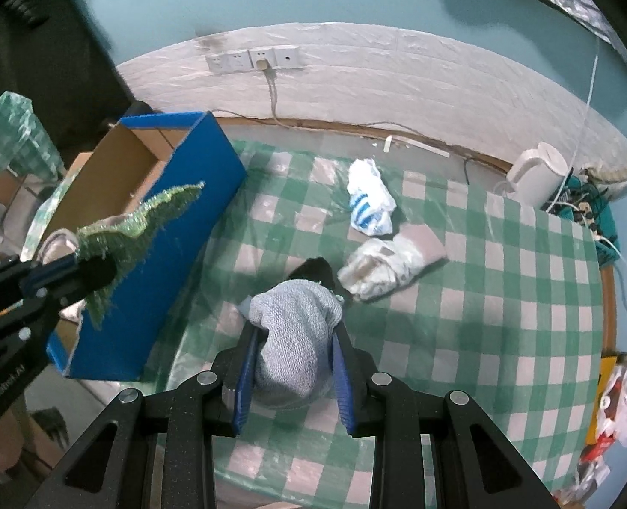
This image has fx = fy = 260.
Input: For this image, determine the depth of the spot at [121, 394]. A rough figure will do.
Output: 6 cm.
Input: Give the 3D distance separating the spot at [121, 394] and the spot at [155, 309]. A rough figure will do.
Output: 22 cm.
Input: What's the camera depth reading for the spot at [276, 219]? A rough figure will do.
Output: 31 cm.
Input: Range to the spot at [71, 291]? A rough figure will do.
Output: 9 cm.
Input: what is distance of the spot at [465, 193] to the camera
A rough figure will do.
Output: 30 cm.
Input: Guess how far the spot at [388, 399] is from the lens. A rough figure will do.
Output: 7 cm.
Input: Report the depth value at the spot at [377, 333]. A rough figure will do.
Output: 26 cm.
